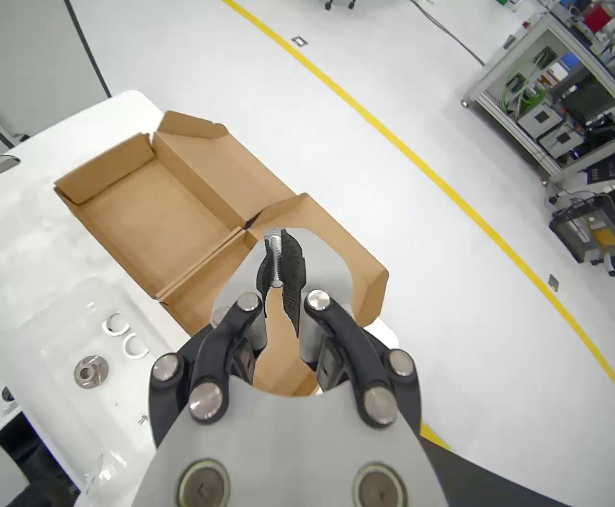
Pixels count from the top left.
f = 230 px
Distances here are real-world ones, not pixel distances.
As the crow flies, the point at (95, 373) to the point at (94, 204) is 0.35m.
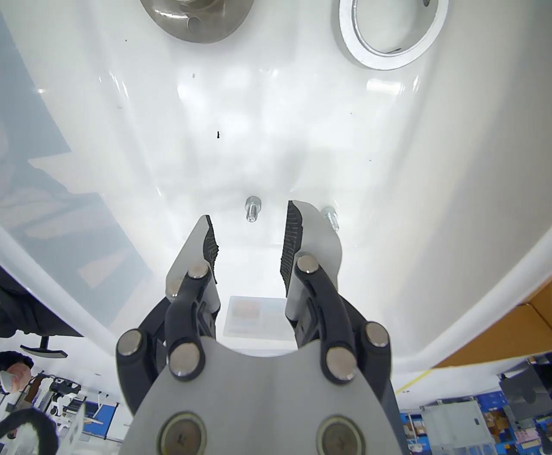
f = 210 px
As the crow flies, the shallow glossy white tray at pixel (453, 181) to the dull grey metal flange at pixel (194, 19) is 0.19m.
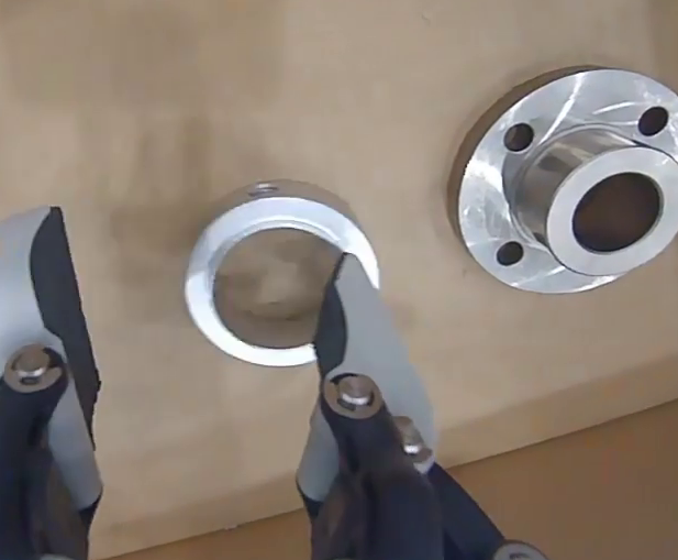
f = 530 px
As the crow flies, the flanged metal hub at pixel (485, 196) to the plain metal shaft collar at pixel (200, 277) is 0.07m.
